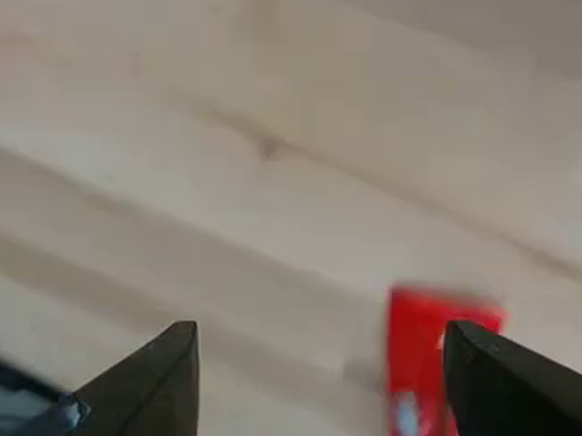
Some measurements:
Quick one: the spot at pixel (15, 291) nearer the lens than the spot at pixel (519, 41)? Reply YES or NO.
NO

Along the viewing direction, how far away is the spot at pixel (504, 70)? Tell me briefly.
14.8 cm, roughly.

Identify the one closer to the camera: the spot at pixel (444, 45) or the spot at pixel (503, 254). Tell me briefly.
The spot at pixel (444, 45) is nearer.

